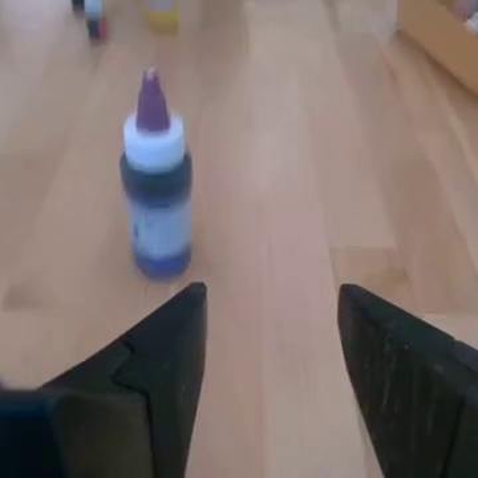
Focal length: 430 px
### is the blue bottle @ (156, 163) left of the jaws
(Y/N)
Y.

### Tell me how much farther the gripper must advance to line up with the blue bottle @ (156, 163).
~9.3 cm.

